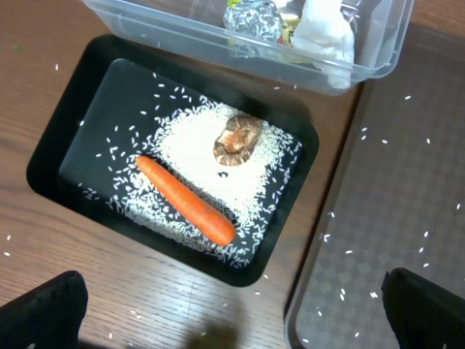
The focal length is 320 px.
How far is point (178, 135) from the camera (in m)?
0.365
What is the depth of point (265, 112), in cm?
37.1
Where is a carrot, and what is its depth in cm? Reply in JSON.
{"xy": [200, 213], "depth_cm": 33.7}
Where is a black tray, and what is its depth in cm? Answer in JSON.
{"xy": [109, 48], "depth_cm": 36.3}
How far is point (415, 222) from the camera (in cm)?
35.8
